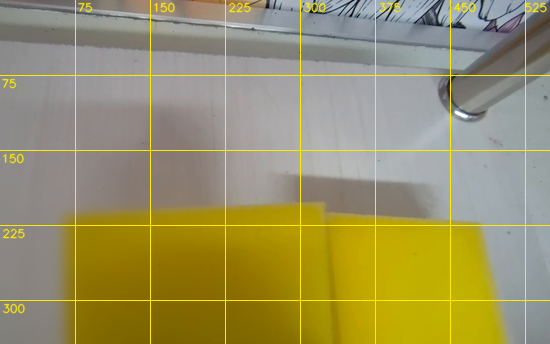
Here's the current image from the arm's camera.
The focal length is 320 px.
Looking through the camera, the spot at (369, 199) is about 0.182 m away.
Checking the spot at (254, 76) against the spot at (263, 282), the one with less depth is the spot at (263, 282).
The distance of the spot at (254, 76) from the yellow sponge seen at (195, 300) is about 0.140 m.
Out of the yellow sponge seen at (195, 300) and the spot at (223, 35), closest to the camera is the yellow sponge seen at (195, 300).
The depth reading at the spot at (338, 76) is 0.207 m.
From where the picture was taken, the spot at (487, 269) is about 0.156 m away.
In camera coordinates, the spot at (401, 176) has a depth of 0.193 m.
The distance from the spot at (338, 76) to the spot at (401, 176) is 0.064 m.
